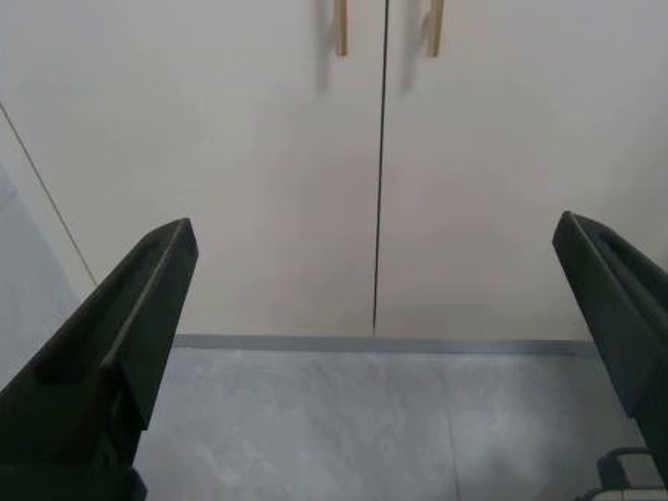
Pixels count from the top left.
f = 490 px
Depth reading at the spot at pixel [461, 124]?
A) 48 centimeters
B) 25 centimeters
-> A)
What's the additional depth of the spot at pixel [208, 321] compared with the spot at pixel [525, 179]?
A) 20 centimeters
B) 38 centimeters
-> A)
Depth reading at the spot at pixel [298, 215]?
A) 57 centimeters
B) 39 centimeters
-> A)
